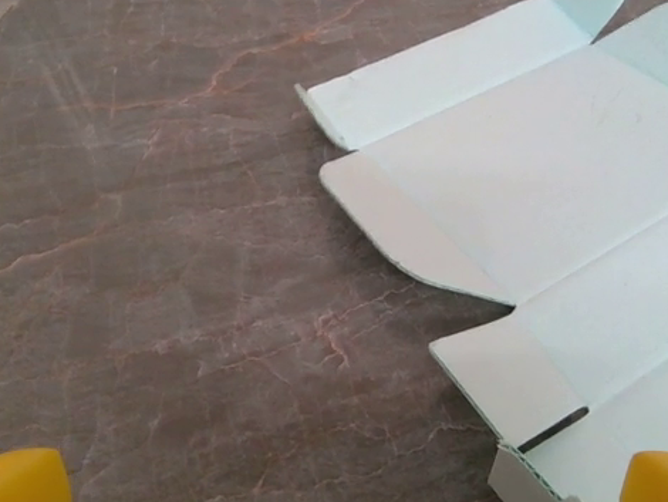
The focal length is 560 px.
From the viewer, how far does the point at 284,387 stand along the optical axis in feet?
0.599

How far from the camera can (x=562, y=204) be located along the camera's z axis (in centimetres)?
22.3

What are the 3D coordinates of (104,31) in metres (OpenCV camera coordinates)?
(-0.134, -0.128, 0.329)

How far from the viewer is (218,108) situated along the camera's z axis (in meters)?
0.276

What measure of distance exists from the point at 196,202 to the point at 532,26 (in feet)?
0.653

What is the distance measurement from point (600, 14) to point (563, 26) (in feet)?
0.061

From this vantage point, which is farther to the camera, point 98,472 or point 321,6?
point 321,6

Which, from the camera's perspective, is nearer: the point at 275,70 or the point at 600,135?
the point at 600,135

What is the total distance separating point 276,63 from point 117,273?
0.472 feet

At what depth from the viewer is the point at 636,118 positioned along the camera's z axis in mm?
251

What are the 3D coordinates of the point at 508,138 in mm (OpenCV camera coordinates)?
(77, -50, 249)

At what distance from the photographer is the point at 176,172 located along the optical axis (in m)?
0.250

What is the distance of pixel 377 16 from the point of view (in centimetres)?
31.8

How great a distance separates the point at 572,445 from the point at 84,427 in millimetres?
153

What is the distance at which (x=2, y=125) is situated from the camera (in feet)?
0.919

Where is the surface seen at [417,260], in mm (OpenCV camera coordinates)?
(29, 3, 192)

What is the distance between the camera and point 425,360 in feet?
0.607

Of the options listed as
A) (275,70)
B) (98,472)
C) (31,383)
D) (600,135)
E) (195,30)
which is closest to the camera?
(98,472)

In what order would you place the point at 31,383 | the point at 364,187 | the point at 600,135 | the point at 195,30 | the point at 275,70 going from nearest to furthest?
1. the point at 31,383
2. the point at 364,187
3. the point at 600,135
4. the point at 275,70
5. the point at 195,30

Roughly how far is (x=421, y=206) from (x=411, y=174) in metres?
0.020

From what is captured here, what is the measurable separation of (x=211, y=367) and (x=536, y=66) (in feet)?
0.703

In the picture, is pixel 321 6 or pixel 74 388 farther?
pixel 321 6

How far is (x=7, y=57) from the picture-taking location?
319 millimetres
